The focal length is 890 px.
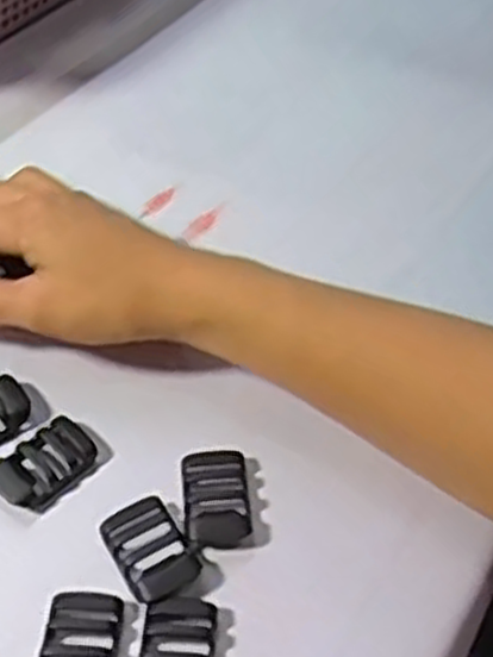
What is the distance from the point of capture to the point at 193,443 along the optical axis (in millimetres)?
361

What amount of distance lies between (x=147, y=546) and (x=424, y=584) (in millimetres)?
102

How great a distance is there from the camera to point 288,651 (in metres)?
0.314

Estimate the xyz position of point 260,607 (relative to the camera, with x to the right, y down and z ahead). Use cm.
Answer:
(0.5, 9.8, 32.3)

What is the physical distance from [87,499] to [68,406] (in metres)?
0.045

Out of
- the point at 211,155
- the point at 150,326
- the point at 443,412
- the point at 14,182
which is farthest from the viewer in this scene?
the point at 211,155

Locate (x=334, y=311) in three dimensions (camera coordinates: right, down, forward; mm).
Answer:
(32, -6, 323)

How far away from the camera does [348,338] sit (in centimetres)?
32.4

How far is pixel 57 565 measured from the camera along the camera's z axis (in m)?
0.330

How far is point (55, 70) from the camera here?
0.533m

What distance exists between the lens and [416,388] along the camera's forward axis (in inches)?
12.50

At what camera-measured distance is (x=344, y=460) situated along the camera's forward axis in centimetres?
35.2

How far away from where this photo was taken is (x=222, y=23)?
0.559 m

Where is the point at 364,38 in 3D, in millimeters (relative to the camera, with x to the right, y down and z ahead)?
(76, -186, 556)

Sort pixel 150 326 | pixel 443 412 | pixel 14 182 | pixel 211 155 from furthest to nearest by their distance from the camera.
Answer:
pixel 211 155
pixel 14 182
pixel 150 326
pixel 443 412

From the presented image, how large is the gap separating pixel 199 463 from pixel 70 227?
10.6cm

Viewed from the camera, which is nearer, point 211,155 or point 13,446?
point 13,446

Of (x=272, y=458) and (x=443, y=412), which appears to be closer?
(x=443, y=412)

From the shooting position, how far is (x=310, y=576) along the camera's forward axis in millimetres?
330

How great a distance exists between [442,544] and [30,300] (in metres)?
0.183

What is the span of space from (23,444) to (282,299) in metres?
0.117

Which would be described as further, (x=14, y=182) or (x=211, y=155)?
(x=211, y=155)

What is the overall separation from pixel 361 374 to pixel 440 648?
99mm
